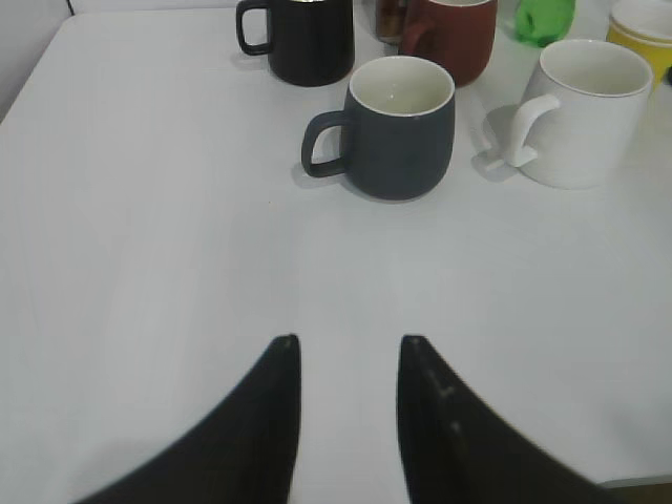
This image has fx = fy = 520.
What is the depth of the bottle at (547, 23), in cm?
53.9
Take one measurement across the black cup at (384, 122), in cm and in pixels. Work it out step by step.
Real size: about 10.7 cm
Edge pixels: (363, 190), (406, 56)
Size in pixels = sqrt((406 - 363)^2 + (190 - 56)^2) = 141 px
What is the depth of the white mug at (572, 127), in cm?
40.7
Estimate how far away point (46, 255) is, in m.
0.372
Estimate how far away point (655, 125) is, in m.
0.471
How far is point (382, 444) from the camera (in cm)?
27.9
